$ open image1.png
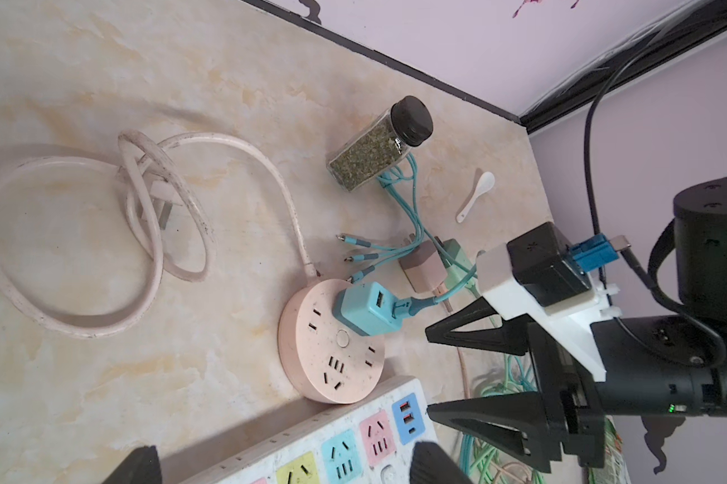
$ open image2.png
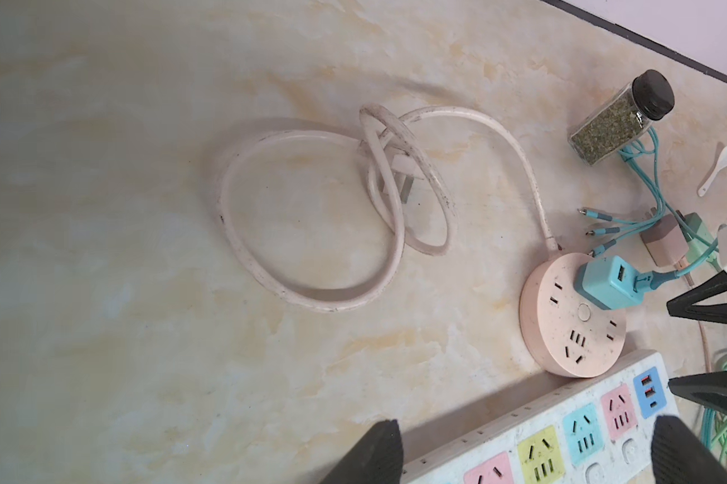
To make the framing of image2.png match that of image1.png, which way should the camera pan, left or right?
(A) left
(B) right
B

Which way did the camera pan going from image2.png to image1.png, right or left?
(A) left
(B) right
B

